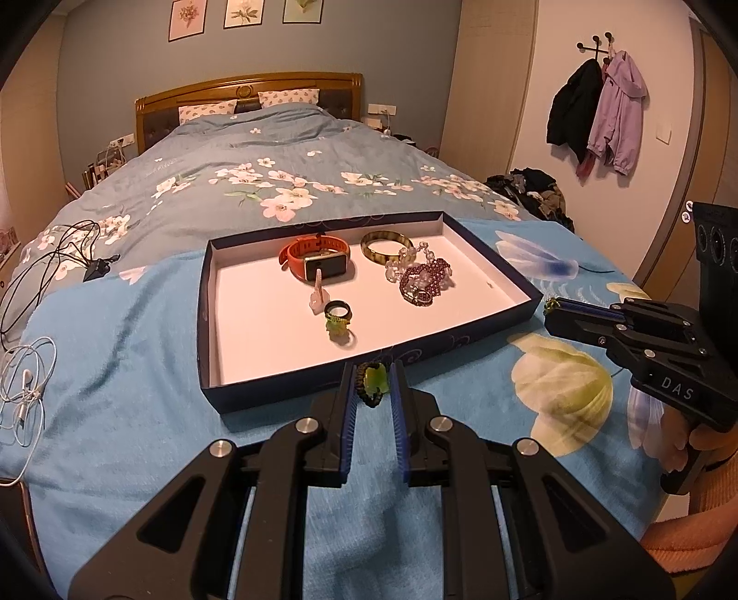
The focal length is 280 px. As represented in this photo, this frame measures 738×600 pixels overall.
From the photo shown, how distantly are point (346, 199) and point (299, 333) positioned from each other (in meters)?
0.459

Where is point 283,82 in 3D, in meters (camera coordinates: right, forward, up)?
(-0.646, 1.559, 1.574)

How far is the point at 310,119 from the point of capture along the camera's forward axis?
1.505 m

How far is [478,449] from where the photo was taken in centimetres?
6.7

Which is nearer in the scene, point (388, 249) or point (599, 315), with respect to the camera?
point (599, 315)

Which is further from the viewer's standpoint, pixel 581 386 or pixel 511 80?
pixel 511 80

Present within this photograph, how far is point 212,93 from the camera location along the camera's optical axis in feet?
4.577

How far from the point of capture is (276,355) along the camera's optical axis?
20.3cm

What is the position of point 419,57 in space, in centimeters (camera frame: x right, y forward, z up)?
(40.6, 176.2, 207.1)

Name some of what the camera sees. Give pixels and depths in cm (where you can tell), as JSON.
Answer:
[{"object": "bed", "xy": [115, 369]}, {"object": "black ring", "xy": [337, 310]}, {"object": "purple bead bracelet", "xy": [425, 279]}, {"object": "wooden headboard", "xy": [249, 90], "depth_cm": 150.6}, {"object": "dark braided band", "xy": [372, 381]}, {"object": "clear bead bracelet", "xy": [406, 260]}]

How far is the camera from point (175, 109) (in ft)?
4.333

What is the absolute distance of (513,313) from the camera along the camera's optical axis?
0.234m

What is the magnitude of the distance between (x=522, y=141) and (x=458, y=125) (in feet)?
2.485

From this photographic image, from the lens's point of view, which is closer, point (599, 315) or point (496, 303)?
point (599, 315)

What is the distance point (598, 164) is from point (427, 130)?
164.7 centimetres

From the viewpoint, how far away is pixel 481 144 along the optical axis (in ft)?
6.358

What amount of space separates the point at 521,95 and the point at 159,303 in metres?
2.232

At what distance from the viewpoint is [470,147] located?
206.3cm
